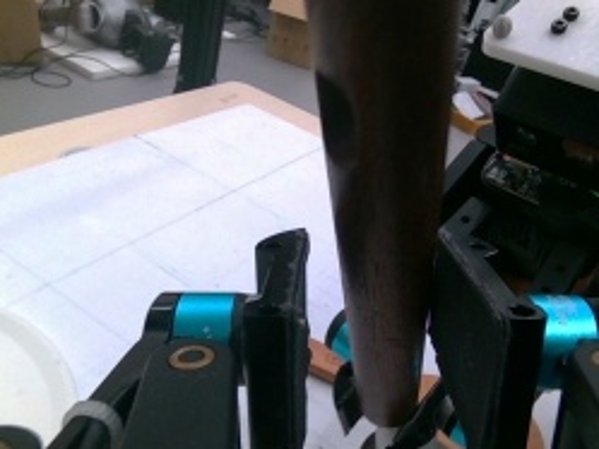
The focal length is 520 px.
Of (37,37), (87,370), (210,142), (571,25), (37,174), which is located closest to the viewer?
(571,25)

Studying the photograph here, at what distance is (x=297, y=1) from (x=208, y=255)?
2797mm

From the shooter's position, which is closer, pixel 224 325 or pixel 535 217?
pixel 224 325

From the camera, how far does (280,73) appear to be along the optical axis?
9.539 ft

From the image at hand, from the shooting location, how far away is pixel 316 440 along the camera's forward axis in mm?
298

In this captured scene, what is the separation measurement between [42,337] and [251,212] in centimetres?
22.2

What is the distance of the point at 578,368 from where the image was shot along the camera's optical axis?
0.220ft

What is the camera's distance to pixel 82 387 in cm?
29.3

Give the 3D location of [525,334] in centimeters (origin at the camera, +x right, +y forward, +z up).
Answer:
(3.1, 6.9, -1.5)

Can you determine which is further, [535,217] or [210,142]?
[210,142]

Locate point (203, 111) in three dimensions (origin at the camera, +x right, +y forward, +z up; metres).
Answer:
(-0.123, 0.688, 0.146)

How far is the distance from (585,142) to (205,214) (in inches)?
14.04

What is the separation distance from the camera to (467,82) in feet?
10.660

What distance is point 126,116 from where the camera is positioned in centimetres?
62.4

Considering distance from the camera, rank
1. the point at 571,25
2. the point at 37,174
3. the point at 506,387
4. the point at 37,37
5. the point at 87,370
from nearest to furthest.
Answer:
the point at 506,387
the point at 571,25
the point at 87,370
the point at 37,174
the point at 37,37

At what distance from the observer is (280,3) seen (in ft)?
9.628

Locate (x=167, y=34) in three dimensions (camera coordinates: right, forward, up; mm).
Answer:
(-587, 2393, 846)

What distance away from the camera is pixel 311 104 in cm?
260.4

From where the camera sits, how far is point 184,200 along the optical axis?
0.474 m

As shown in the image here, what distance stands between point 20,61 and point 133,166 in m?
2.021

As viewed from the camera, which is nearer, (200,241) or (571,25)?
(571,25)

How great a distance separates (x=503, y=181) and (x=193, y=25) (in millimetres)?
1396
